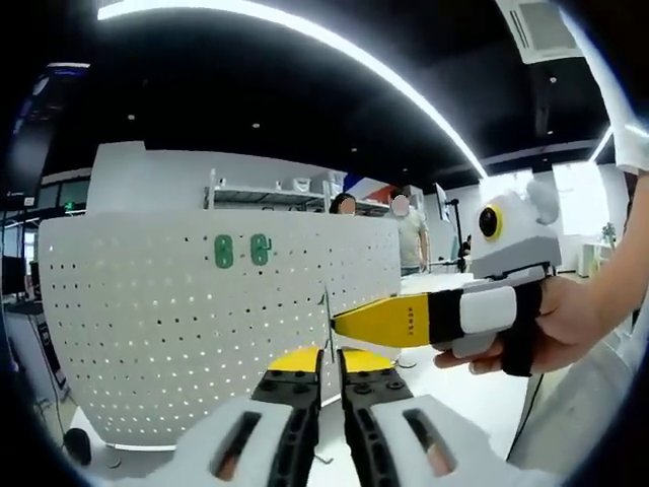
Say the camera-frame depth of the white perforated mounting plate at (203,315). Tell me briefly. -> Looks like 23.5 cm.
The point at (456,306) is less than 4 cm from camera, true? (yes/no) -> No.
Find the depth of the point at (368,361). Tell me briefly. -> I'd estimate 8.9 cm.
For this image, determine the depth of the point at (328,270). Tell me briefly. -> 36.6 cm, roughly.
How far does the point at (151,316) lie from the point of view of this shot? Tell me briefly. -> Depth: 19.0 cm.
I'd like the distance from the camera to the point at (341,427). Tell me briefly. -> Approximately 27.0 cm.
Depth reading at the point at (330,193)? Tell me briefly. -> 281.2 cm or so.
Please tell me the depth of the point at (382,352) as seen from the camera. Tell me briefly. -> I'd say 45.6 cm.
